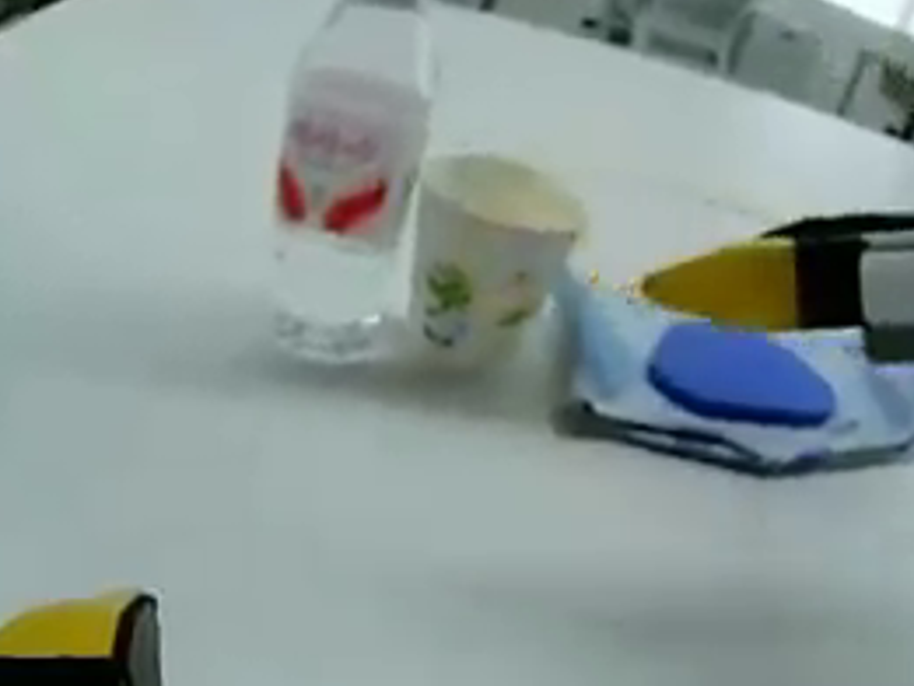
If the gripper were directly over the cup but should be over the bottle @ (358, 113), which way should it shift to correct the error, left or right? Left
If a vertical crop line were drawn between the bottle @ (358, 113) and the cup, which side, right or left, should you keep to retain the cup? Right
